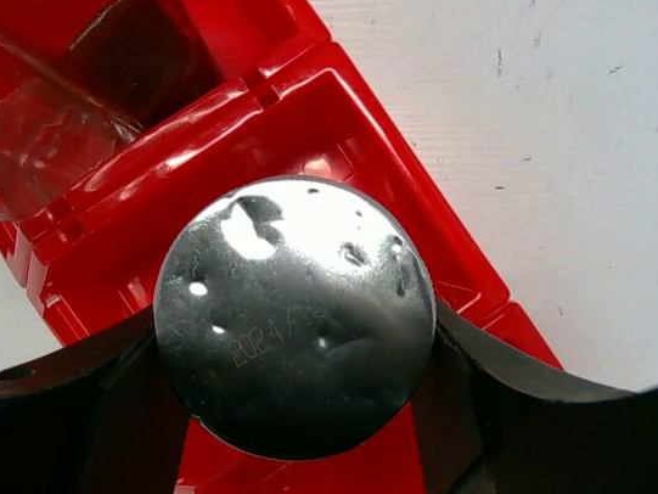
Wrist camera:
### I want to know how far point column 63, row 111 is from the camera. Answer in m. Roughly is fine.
Roughly 0.21 metres

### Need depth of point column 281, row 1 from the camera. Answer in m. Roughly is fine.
Roughly 0.18 metres

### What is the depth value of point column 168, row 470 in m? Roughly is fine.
Roughly 0.11 metres

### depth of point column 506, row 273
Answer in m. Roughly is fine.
Roughly 0.26 metres

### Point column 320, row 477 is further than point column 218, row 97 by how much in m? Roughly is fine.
Roughly 0.07 metres

